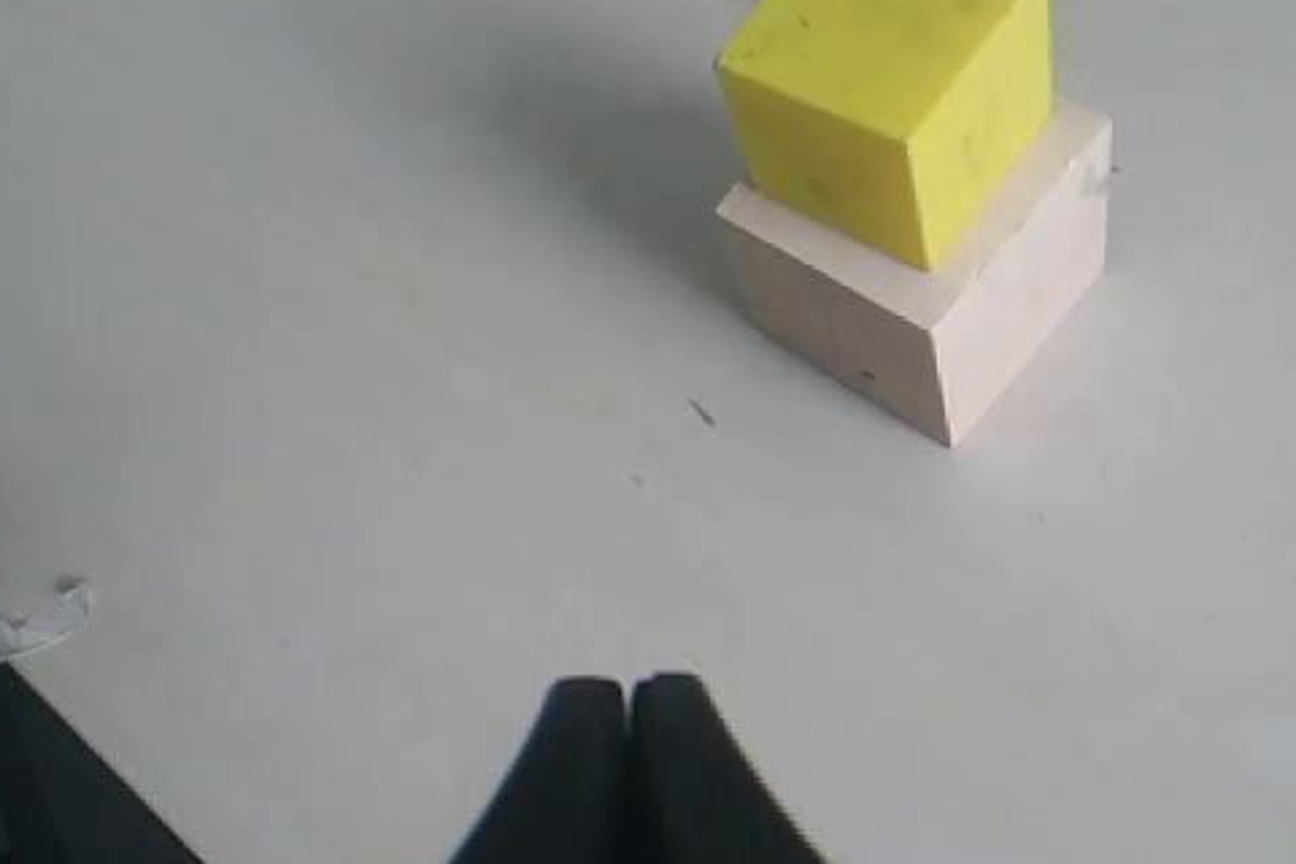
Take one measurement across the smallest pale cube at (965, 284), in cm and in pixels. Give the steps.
Real size ≈ 10.8 cm
Opposite edges: (768, 334), (1103, 250)
Apparent size = √((1103 − 768)² + (334 − 250)²) = 345 px
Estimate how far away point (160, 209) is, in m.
0.577
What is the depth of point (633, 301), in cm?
48.4
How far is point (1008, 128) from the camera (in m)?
0.352
